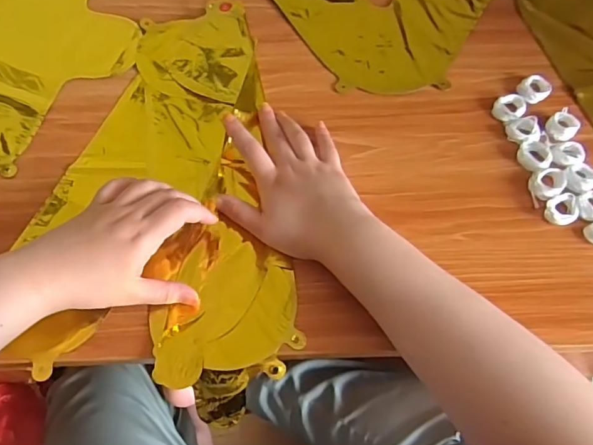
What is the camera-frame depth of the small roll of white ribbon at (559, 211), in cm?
44.5
